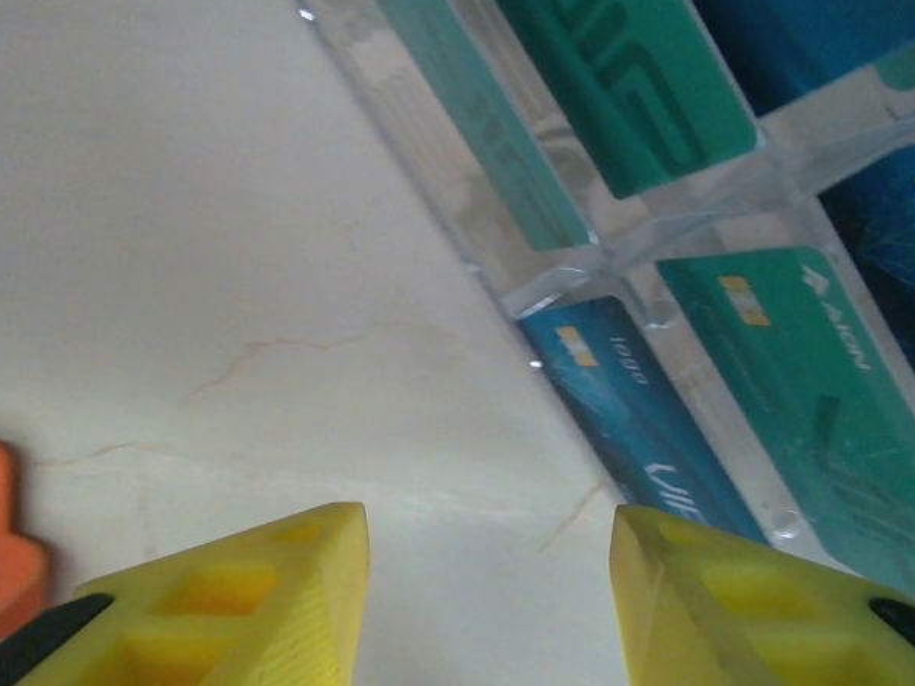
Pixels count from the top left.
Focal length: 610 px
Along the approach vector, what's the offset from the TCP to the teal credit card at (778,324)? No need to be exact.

3 cm

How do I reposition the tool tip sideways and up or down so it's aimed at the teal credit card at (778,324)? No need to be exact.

6 cm right and 2 cm up

